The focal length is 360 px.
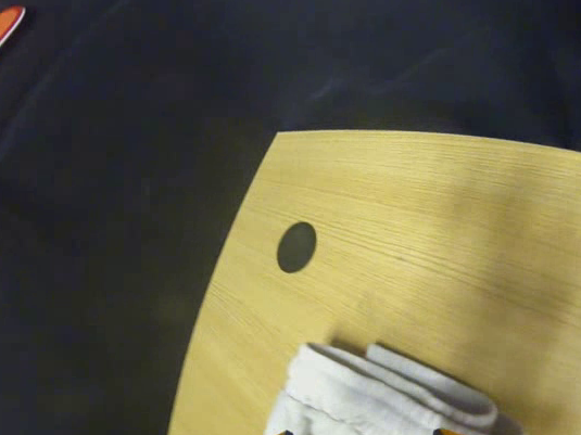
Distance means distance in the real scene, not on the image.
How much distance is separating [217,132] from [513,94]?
458 mm

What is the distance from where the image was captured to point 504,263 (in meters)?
0.195

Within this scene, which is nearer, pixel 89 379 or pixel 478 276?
pixel 478 276

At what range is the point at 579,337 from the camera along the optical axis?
13.7 cm

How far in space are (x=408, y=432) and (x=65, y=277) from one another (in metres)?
0.359

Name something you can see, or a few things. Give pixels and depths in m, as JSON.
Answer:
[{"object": "elastic waist", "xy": [393, 397], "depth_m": 0.169}, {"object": "table", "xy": [578, 250], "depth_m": 0.162}]

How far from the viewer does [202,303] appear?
0.446 meters

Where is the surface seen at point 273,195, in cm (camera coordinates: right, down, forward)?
(-2.1, -3.0, 41.7)

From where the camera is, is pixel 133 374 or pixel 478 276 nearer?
pixel 478 276

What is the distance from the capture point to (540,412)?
13.0 cm

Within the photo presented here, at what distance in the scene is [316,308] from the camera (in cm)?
29.2

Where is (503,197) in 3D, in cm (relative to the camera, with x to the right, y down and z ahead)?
(15.0, -2.3, 21.7)

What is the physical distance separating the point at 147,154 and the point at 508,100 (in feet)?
1.746

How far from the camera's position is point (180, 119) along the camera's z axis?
363 mm

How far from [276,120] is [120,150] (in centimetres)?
21.1

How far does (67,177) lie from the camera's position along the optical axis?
0.959 ft

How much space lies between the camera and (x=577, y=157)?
0.613ft

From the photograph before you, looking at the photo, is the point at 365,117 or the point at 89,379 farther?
the point at 365,117
